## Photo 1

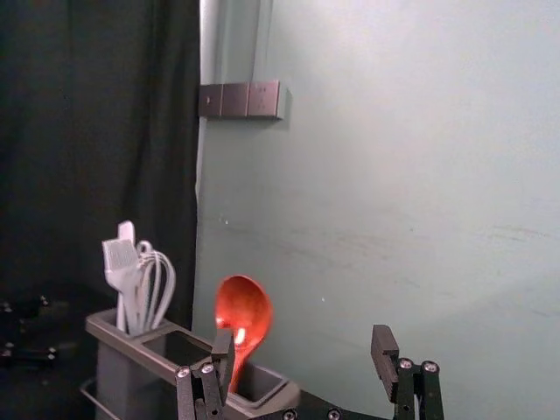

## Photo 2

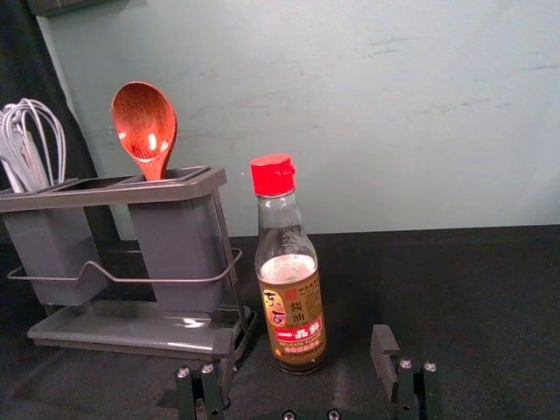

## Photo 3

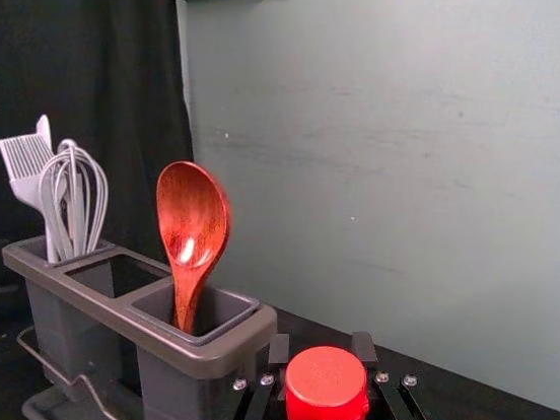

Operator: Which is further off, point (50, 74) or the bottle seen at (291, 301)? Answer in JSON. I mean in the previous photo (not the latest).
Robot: {"value": "point (50, 74)"}
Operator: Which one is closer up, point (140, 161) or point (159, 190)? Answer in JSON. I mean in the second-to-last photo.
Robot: {"value": "point (159, 190)"}
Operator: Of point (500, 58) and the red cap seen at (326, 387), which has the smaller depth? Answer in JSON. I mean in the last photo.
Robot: {"value": "red cap seen at (326, 387)"}
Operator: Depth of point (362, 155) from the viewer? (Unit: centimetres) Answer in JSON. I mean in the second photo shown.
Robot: {"value_cm": 80.3}
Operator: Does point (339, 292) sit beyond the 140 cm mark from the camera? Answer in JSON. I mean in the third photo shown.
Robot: {"value": false}
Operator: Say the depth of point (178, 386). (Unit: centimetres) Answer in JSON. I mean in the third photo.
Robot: {"value_cm": 22.7}
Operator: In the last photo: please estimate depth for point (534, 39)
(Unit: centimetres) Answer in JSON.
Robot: {"value_cm": 54.9}
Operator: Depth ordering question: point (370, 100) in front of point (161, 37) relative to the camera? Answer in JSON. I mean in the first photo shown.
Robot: {"value": true}
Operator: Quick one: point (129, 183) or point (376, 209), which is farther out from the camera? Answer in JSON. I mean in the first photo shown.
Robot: {"value": "point (129, 183)"}
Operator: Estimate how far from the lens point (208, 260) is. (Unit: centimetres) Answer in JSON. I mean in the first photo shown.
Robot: {"value_cm": 104.0}
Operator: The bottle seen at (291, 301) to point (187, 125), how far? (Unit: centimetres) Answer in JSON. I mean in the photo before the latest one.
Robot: {"value_cm": 71.0}
